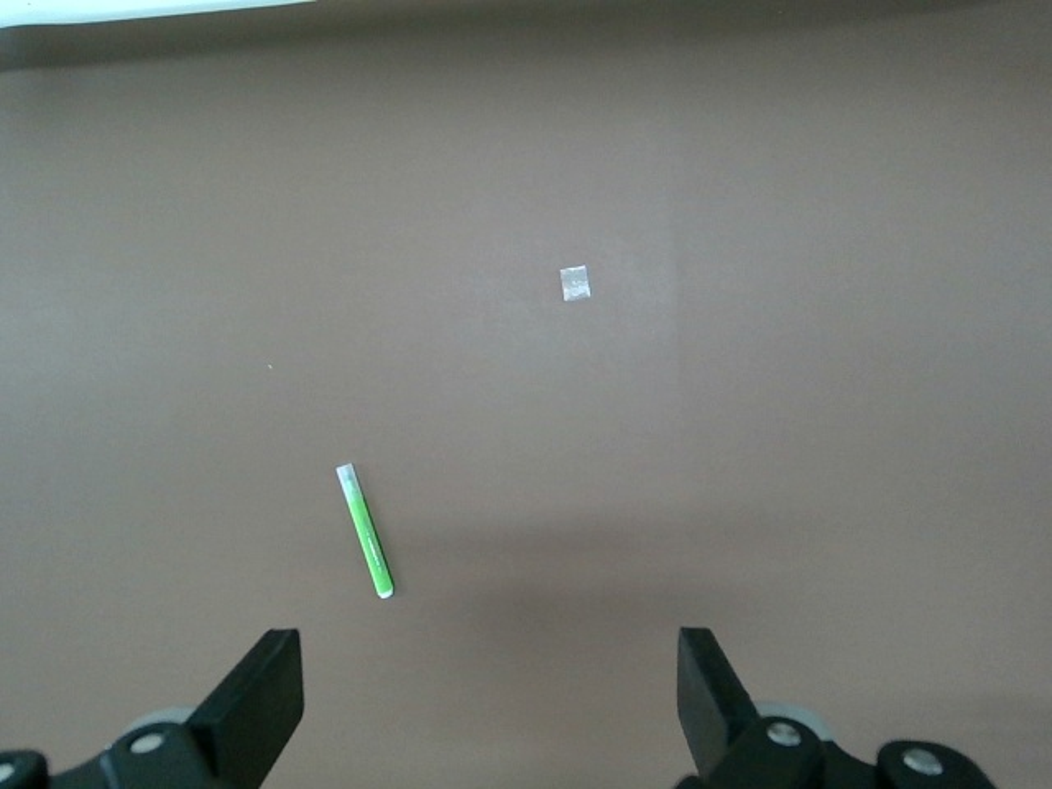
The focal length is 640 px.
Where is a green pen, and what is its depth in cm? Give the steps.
Location: (349, 480)
Edges: (343, 465), (388, 598)
Size in the image = √((388 − 343)² + (598 − 465)²) = 140 px
Actual size ≈ 13.3 cm
Distance = focal length × actual size ÷ size in the image = 640 × 13.3 ÷ 140 = 60.8 cm
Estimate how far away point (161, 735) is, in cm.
10.6
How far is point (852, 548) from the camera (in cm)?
57.5
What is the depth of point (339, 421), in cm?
61.0
